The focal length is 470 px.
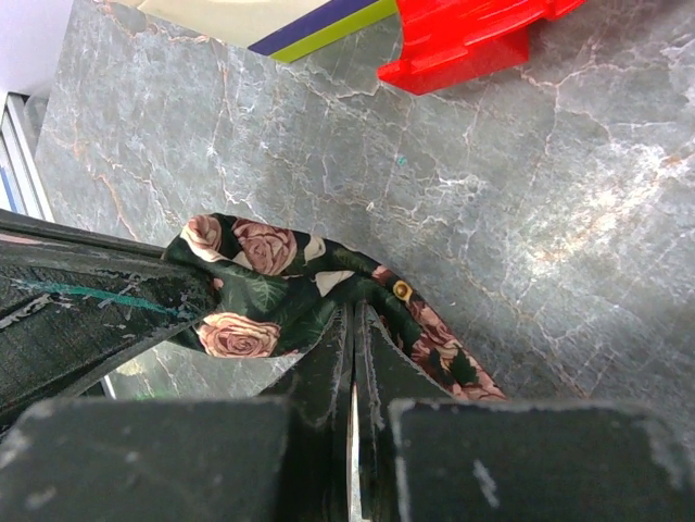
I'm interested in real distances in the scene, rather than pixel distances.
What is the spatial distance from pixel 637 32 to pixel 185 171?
19.6 centimetres

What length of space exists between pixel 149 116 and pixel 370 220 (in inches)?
6.54

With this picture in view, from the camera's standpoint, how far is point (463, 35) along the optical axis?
10.4 cm

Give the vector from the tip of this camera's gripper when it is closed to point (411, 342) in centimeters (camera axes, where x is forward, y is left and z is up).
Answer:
(-1.1, -1.6, -0.7)

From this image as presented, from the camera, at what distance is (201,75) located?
22.2 cm

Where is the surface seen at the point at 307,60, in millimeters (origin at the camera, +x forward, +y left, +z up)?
(173, 14, 74)

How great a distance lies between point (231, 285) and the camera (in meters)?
0.124

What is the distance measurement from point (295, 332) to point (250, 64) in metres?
0.122

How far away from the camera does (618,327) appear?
0.108 meters

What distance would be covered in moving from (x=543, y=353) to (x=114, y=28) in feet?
0.978

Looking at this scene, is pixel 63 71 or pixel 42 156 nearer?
pixel 63 71

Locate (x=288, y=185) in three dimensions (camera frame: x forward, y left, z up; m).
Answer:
(0.184, 0.023, 0.029)

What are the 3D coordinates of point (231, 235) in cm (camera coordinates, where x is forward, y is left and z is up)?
(12.4, 3.0, 0.7)

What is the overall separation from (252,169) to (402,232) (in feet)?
0.266

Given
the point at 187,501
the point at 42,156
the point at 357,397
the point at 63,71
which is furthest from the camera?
the point at 42,156

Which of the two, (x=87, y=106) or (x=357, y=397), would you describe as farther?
(x=87, y=106)

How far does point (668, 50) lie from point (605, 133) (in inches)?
0.79

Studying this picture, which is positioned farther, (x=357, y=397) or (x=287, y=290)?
(x=287, y=290)

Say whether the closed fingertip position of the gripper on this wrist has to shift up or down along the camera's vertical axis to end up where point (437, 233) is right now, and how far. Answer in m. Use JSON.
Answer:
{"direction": "up", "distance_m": 0.026}

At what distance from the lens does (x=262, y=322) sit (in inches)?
5.08

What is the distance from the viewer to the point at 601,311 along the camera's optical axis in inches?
4.34

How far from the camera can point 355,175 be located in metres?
0.160

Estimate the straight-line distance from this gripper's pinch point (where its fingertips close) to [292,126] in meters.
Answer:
0.079

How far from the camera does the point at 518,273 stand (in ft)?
0.405

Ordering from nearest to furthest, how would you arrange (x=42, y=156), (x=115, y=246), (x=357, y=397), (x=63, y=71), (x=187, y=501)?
1. (x=187, y=501)
2. (x=357, y=397)
3. (x=115, y=246)
4. (x=63, y=71)
5. (x=42, y=156)

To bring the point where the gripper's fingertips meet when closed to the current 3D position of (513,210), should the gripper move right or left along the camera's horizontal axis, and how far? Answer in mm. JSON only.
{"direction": "right", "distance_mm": 42}

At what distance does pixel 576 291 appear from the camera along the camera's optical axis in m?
0.114
